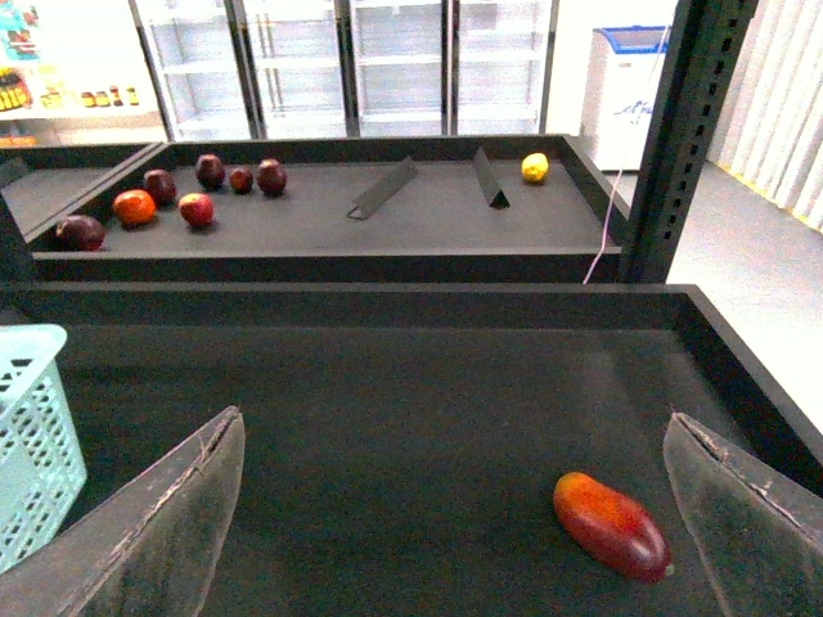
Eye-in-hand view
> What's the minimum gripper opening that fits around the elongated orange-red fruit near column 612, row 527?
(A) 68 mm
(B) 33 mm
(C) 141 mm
(A) 68 mm
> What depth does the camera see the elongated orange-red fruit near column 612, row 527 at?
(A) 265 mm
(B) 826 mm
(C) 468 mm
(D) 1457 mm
(C) 468 mm
